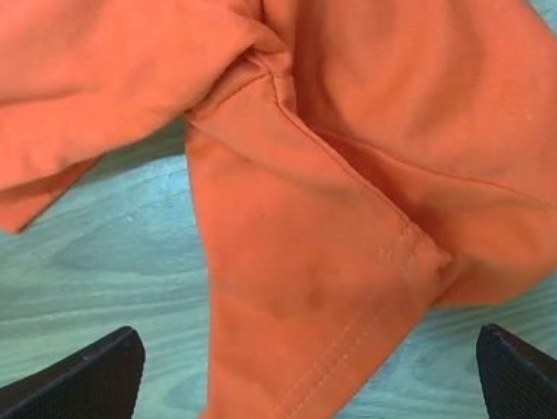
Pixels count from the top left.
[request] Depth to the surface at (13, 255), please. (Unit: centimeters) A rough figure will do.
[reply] 26 centimeters
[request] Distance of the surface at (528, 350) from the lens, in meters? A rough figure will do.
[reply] 0.12 meters
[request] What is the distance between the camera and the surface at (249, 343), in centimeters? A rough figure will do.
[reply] 22 centimeters
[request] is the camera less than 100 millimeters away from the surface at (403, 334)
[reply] no
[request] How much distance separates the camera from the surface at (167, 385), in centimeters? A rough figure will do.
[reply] 24 centimeters
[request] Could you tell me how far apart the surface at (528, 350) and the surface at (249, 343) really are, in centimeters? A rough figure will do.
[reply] 12 centimeters
